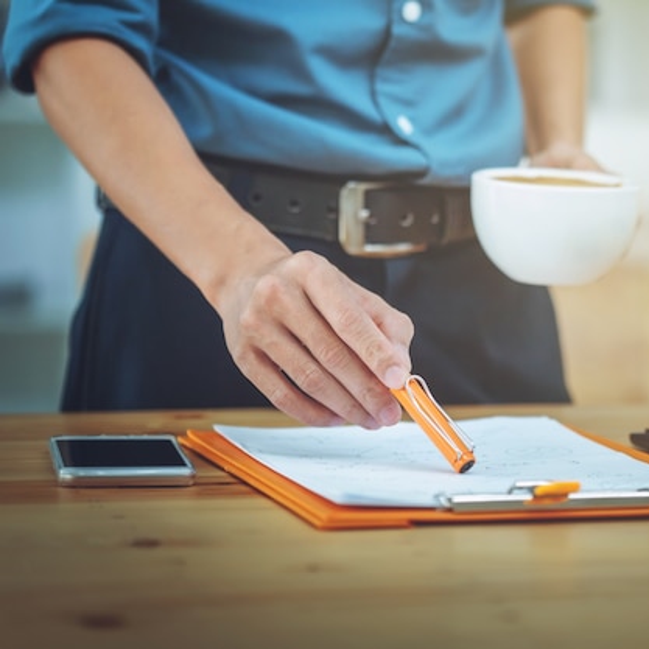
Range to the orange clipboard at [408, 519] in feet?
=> about 3.6 ft
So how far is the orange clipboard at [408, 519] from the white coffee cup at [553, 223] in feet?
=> about 1.2 ft
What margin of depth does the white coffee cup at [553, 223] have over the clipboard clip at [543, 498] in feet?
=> about 1.0 ft
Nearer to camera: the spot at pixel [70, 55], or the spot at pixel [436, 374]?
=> the spot at pixel [70, 55]
